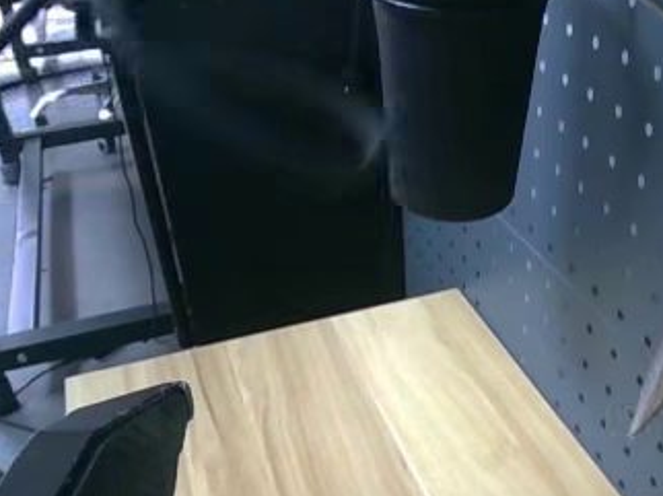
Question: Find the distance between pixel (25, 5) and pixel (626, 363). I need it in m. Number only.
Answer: 0.305

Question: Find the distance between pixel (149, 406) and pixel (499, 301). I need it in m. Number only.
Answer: 0.480

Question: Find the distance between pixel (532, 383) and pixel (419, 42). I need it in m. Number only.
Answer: 0.276

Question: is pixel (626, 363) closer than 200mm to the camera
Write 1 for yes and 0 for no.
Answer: 0

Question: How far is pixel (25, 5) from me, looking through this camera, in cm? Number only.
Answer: 23.7

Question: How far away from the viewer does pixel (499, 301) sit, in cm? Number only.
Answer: 55.2

